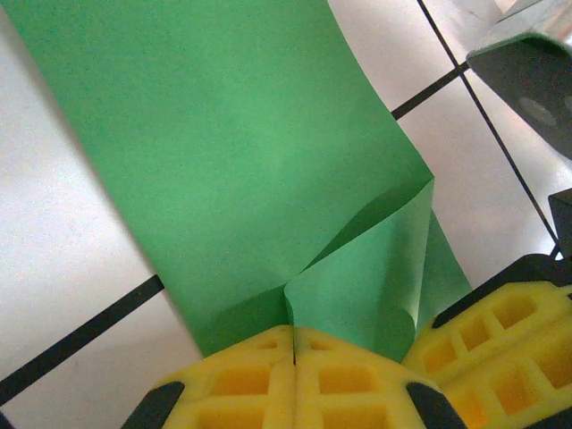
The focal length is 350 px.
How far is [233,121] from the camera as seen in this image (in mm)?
102

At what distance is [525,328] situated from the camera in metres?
0.085

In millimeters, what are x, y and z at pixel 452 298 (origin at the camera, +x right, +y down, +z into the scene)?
(62, 31, 130)

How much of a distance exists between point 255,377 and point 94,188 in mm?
56

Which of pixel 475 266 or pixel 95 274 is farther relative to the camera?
pixel 475 266

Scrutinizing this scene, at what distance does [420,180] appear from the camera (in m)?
0.136

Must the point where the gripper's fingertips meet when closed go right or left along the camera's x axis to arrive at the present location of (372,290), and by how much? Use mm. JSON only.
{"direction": "right", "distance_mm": 26}

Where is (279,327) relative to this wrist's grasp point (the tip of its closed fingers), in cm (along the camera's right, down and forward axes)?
(-0.3, -0.7, -0.6)

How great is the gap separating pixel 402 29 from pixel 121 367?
0.525 ft

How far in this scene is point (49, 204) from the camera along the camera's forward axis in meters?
0.077

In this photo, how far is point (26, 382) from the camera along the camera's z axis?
0.069 metres

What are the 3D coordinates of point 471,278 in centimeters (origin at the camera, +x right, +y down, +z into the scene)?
(7.4, 2.4, 13.9)

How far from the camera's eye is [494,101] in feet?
0.572

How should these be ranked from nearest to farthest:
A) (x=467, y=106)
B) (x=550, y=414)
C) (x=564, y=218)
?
(x=550, y=414)
(x=564, y=218)
(x=467, y=106)

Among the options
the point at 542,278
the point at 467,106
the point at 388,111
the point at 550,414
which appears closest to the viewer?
the point at 550,414

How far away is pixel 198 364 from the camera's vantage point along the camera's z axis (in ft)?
0.232

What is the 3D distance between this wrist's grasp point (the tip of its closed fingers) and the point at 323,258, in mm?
27

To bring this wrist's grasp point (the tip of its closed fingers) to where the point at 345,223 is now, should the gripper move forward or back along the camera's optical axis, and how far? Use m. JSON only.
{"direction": "forward", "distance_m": 0.020}

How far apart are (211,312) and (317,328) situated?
3.0 centimetres

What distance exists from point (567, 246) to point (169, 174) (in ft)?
0.429

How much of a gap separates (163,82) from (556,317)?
0.114 m

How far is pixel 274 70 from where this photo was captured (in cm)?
11.3

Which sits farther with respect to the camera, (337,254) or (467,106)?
(467,106)

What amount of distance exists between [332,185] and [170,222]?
53 mm

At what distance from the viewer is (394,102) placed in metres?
0.138

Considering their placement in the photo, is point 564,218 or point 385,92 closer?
point 564,218

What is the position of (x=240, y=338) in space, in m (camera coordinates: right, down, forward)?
(-0.011, 0.031, 0.091)
